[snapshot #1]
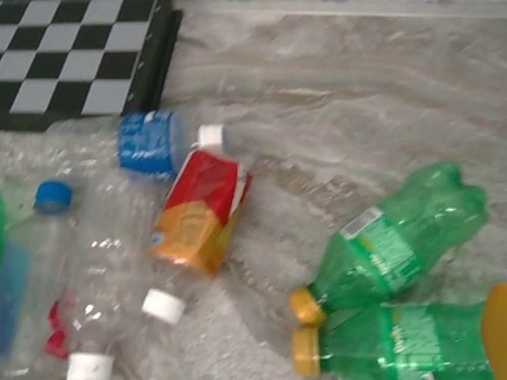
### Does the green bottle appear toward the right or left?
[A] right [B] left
A

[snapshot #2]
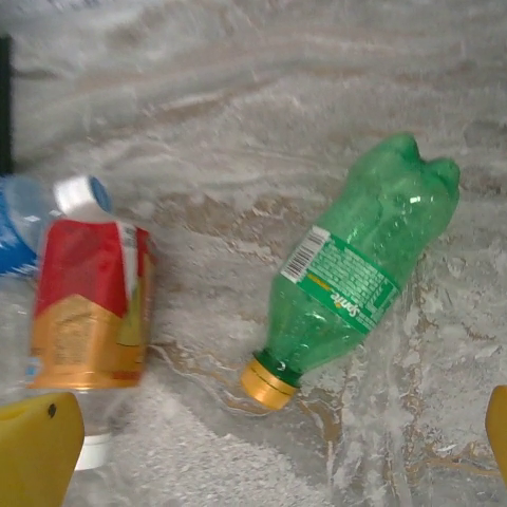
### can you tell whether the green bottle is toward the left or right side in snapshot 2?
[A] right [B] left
A

